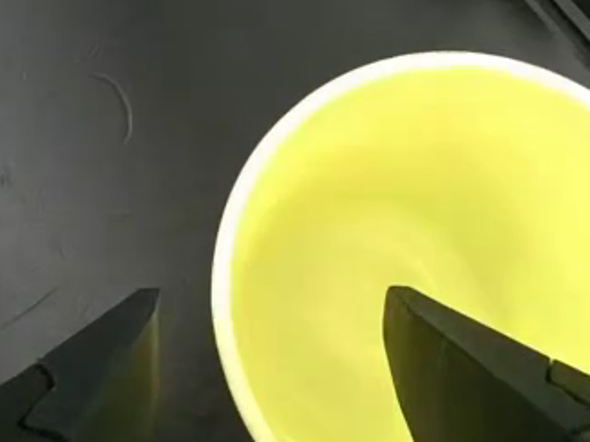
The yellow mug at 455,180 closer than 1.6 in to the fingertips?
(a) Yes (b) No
b
